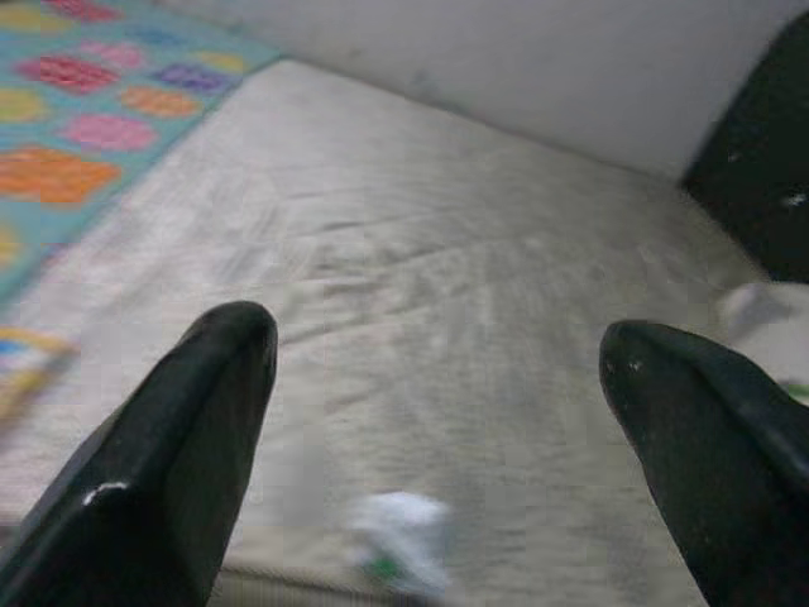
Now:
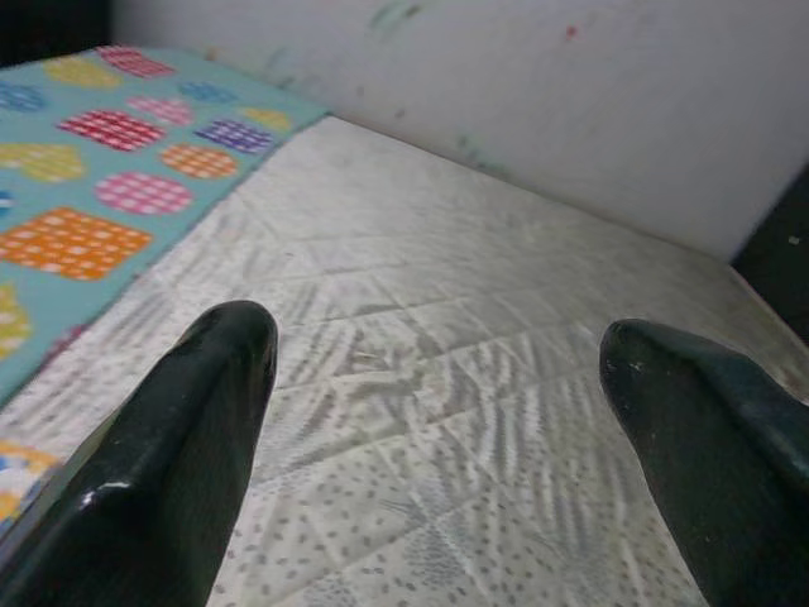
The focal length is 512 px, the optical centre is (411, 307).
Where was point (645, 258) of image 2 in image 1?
[596, 181]
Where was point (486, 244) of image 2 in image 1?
[442, 171]
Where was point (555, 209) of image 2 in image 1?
[510, 140]
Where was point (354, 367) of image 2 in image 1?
[321, 273]
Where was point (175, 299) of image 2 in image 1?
[148, 221]
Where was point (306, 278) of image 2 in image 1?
[270, 202]
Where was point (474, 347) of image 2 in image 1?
[430, 255]
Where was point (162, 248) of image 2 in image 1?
[132, 178]
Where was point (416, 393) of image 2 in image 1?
[377, 292]
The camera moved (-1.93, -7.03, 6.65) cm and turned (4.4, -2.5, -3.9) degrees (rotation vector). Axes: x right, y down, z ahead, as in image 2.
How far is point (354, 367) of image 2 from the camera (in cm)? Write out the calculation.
Same point in image 1: (321, 273)
Lens distortion: small
With the camera's turn undone = (321, 273) rotated by (-4.4, 2.5, 3.9) degrees = (345, 307)
Shift in y = 307 − 367 = -60 px
Pixels from centre = 307 − 307 = 0 px
Depth = (focal length × move down − pixels from centre × move ahead) ÷ shift = (512 × (-7.03) − 0 × 6.65) ÷ (-60) = (-3599.36 − 0) ÷ (-60) = -3599.36 ÷ (-60) = 60.0 cm
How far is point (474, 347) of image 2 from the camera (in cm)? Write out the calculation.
Same point in image 1: (430, 255)
Lens distortion: small
With the camera's turn undone = (430, 255) rotated by (-4.4, 2.5, 3.9) degrees = (454, 297)
Shift in y = 297 − 347 = -50 px
Pixels from centre = 297 − 307 = -10 px
Depth = (focal length × move down − pixels from centre × move ahead) ÷ shift = (512 × (-7.03) − (-10) × 6.65) ÷ (-50) = (-3599.36 − (-66.5)) ÷ (-50) = -3532.86 ÷ (-50) = 70.7 cm
